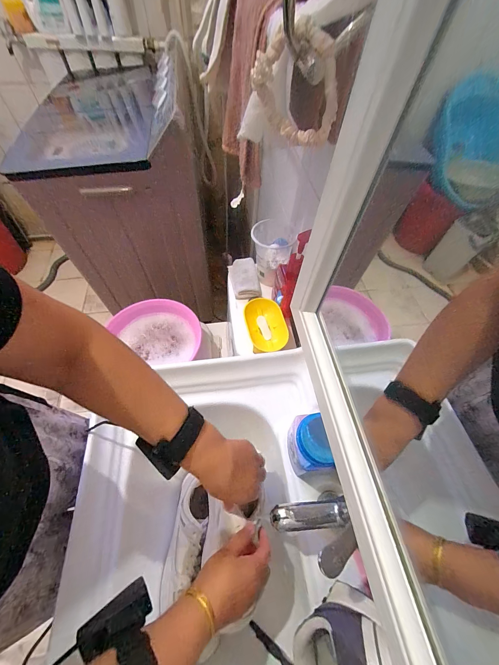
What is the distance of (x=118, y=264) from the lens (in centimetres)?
121.1

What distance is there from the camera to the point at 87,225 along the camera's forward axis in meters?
1.003

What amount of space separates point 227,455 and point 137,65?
1.913m

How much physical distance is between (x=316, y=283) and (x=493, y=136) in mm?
2062

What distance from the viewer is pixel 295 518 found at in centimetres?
34.6

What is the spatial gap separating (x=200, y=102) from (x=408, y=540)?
4.557 feet

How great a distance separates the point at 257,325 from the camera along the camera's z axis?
658 mm

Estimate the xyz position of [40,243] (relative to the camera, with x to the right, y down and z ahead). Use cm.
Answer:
(-83.1, -35.2, 102.8)

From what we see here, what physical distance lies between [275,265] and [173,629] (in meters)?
0.666

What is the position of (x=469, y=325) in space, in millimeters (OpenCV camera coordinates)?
(293, -10, 345)

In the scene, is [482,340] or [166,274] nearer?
[482,340]

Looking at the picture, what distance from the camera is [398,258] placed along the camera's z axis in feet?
6.479

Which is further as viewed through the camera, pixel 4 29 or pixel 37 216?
pixel 4 29

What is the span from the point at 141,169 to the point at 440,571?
105.8 cm

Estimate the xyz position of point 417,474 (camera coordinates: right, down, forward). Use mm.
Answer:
(358, 302, 552)

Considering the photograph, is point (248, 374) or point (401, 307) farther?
point (401, 307)

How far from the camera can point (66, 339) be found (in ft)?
0.800

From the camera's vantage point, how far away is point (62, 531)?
47.7 cm

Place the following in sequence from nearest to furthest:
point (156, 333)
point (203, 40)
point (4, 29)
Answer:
point (203, 40), point (156, 333), point (4, 29)

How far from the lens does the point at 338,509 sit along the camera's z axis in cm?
35.0

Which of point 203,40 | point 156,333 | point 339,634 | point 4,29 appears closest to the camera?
point 339,634

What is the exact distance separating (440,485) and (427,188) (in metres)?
1.873

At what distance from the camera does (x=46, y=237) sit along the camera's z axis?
1.033 m
